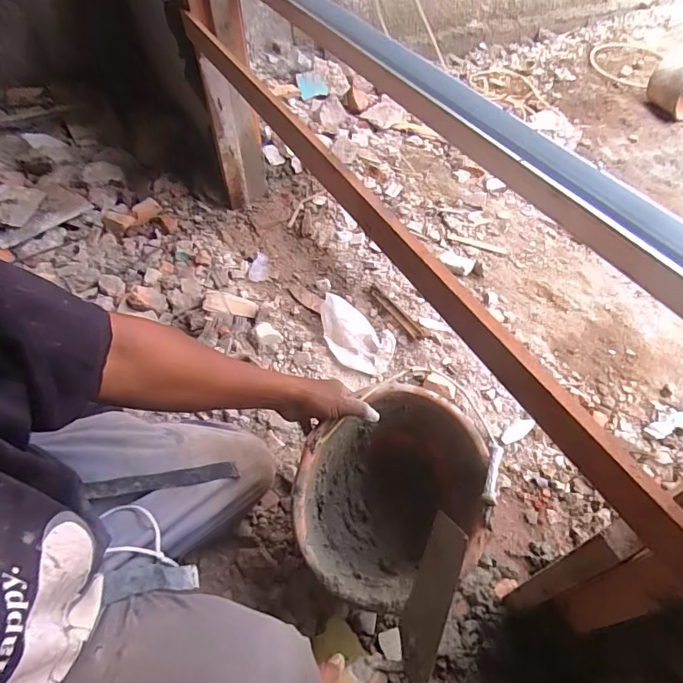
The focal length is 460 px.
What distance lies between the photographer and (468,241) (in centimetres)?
124.1

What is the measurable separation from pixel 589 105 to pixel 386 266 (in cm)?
157.3

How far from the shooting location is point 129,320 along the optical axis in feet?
1.508

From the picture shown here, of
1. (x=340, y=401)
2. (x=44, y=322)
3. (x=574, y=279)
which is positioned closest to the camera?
(x=44, y=322)

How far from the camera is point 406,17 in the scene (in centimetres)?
208.6

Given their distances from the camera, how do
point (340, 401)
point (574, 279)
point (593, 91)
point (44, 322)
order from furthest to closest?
point (593, 91)
point (574, 279)
point (340, 401)
point (44, 322)

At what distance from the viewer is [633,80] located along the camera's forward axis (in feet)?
7.029

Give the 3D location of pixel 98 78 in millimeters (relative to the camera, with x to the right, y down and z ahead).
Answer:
(-780, -845, 1501)

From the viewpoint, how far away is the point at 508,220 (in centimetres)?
131.4

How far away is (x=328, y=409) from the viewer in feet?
2.061

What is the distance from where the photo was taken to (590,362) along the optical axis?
987mm

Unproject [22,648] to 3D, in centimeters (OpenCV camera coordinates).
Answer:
(-16.6, 16.1, 25.4)

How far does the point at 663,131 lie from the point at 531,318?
4.862 feet

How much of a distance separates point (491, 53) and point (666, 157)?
3.461 ft

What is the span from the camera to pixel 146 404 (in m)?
0.493

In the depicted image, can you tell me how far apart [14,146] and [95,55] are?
384mm

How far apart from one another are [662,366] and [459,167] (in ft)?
2.817

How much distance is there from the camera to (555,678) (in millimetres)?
608

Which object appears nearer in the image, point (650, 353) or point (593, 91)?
point (650, 353)

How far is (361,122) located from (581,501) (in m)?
1.362

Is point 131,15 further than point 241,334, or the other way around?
point 131,15

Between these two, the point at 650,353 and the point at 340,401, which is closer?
the point at 340,401

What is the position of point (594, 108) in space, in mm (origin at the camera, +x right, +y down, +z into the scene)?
(1141, -1051, 1985)
